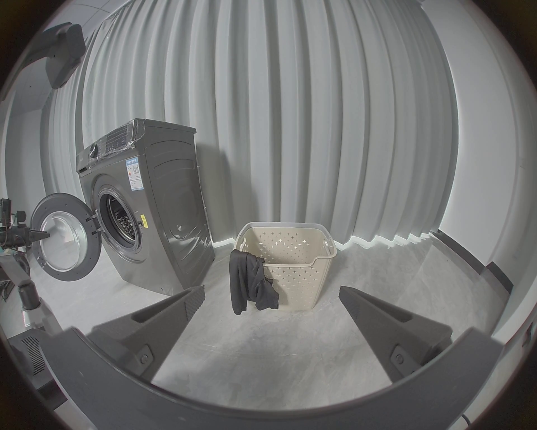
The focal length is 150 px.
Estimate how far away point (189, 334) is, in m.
0.481
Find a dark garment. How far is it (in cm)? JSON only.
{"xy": [249, 284], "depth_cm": 49.1}
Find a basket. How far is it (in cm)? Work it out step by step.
Position in the image: (297, 251)
Edge pixels: (283, 310), (286, 222)
Size in pixels = √((286 - 283)² + (310 - 222)²) = 88 px
Actual size ≈ 41.7 cm
Distance from the camera = focal length · actual size / size in pixels = 150 · 41.7 / 88 = 71.1 cm
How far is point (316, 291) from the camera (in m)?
0.540
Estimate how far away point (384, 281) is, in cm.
69.8
